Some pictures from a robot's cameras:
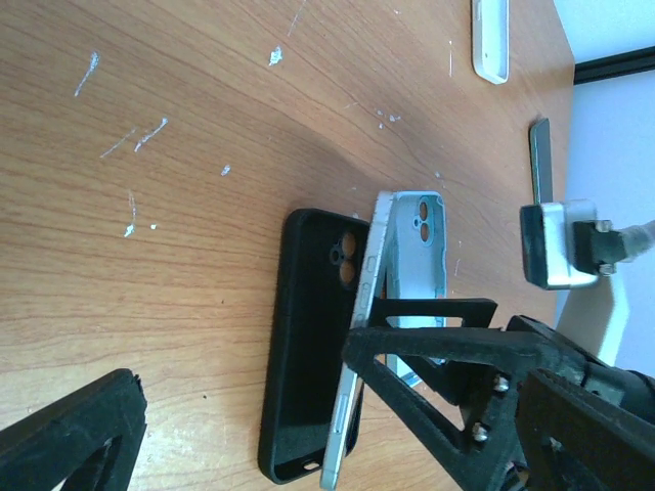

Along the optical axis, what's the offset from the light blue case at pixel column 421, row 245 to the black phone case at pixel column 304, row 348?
around -106 millimetres
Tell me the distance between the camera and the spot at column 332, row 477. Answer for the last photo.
around 187 millimetres
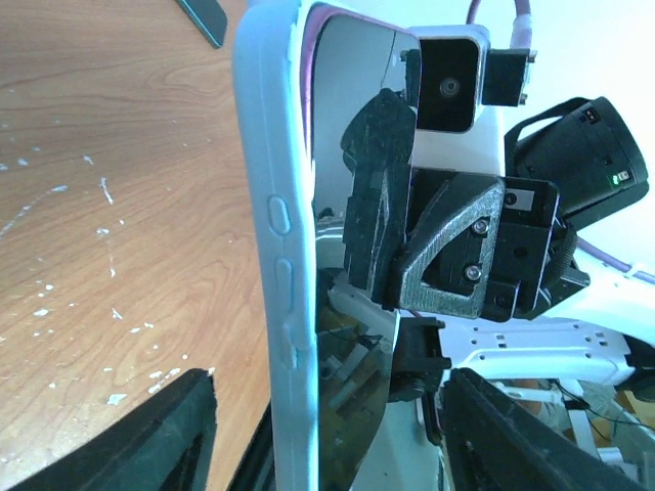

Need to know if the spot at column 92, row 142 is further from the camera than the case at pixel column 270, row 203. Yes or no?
yes
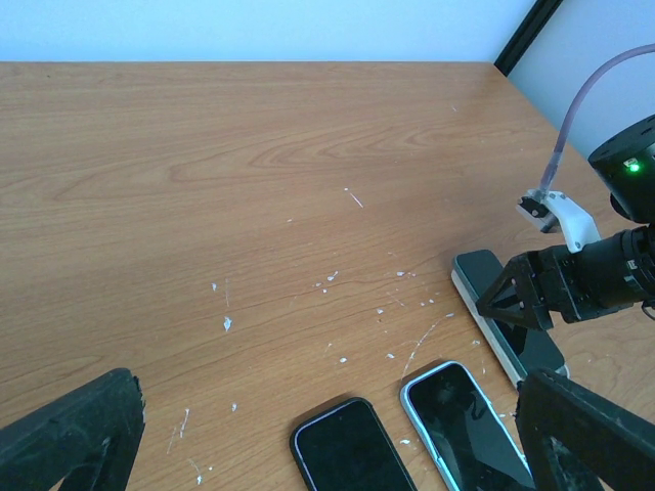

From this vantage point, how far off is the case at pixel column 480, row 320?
around 415 millimetres
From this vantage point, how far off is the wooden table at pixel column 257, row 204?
around 435 millimetres
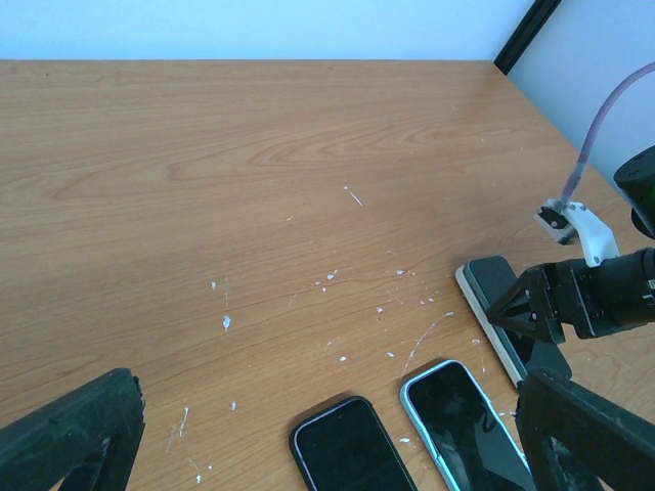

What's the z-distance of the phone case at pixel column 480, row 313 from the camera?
around 420 millimetres
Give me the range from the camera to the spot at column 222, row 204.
around 420 millimetres
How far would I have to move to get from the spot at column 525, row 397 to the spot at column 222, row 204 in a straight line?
around 372 millimetres
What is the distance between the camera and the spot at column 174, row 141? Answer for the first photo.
around 172 millimetres
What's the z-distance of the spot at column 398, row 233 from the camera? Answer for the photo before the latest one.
around 471 millimetres
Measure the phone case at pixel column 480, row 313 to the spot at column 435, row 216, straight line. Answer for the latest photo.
around 140 millimetres
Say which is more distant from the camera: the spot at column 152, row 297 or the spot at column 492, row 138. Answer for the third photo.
the spot at column 492, row 138
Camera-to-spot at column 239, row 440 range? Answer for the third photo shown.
around 303 millimetres
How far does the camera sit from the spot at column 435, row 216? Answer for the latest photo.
around 505 millimetres
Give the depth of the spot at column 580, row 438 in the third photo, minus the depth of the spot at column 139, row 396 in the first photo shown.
-24 millimetres
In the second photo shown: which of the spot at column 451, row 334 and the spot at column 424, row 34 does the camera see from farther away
the spot at column 451, row 334
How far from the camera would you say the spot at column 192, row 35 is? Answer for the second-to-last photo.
around 526 millimetres
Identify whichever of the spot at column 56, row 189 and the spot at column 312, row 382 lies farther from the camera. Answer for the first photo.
the spot at column 312, row 382
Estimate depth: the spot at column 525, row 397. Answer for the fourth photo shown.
around 90 millimetres
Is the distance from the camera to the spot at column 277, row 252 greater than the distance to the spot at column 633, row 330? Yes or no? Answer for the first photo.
no
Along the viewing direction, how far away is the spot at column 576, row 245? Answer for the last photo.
around 553 millimetres
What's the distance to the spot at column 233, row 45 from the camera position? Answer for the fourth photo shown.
around 563 millimetres
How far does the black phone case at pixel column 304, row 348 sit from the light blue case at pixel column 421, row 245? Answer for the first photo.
around 151 millimetres
